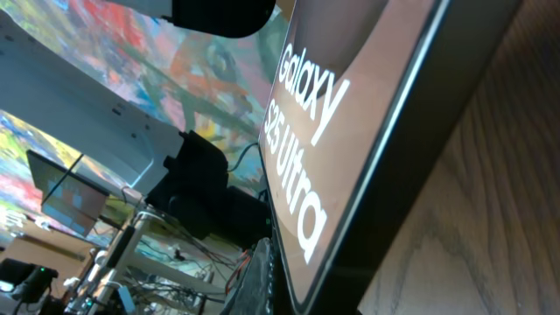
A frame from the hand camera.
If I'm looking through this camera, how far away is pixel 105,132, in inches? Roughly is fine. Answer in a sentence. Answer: Seen from the camera, pixel 105,132 lies at a depth of 10in.
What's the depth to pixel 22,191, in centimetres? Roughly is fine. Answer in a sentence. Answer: From the lens, pixel 22,191 is about 234cm away.
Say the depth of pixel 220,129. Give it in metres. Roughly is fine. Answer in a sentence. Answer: In this image, the depth of pixel 220,129 is roughly 1.15m.
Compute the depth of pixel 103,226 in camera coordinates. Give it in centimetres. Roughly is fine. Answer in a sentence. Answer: From the lens, pixel 103,226 is about 206cm away.
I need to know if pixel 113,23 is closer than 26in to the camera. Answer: no
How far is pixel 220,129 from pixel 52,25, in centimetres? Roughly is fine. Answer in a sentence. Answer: Pixel 220,129 and pixel 52,25 are 65cm apart.
